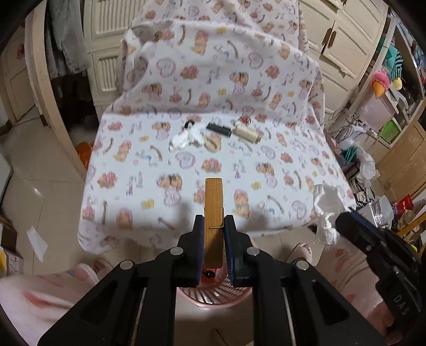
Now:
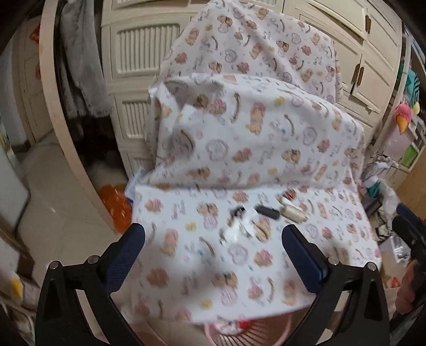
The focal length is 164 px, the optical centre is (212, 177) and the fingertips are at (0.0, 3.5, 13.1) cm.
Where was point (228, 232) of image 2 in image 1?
[176, 138]
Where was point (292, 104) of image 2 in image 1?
[234, 33]
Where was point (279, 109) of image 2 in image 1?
[221, 36]
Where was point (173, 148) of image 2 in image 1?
[135, 77]
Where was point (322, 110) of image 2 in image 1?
[266, 40]
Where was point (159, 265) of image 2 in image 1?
[110, 169]
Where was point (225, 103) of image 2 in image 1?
[174, 32]
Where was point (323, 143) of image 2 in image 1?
[271, 69]
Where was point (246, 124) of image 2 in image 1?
[191, 46]
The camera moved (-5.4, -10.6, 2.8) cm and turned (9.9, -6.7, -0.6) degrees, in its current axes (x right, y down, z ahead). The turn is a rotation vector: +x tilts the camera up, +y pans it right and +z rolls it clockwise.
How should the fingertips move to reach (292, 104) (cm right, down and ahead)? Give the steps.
In image 1: (234, 33)
Lens distortion: too large to triangulate
Depth by eye: about 20.8 cm
Right of the camera: about 12.1 cm
Down from the camera: about -11.0 cm
Offset = (right, down, depth) - fingertips = (12.1, -11.0, 20.8) - (0.0, 3.5, 13.1) = (12.1, -14.5, 7.7) cm
Between the fingers? no
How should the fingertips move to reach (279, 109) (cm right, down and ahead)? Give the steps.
In image 1: (221, 36)
Lens distortion: too large to triangulate
Depth by eye: about 21.2 cm
Right of the camera: about 9.9 cm
Down from the camera: about -10.0 cm
Offset = (right, down, depth) - fingertips = (9.9, -10.0, 21.2) - (0.0, 3.5, 13.1) = (9.9, -13.5, 8.1) cm
Between the fingers? no
